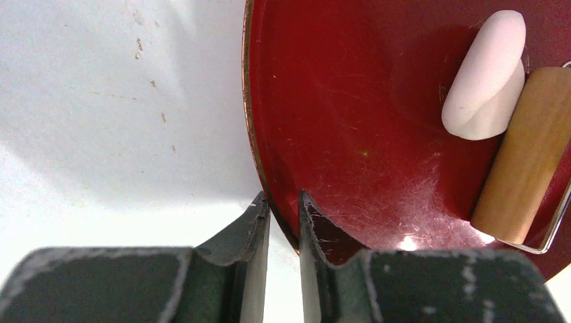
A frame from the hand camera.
The straight-line distance between the gripper tips and the small rolling pin is 14.5cm.
In the left-right direction, the red plate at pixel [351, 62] is displaced from the claw by 3.4cm to the right.
In camera coordinates, the red plate has a depth of 14.4cm.
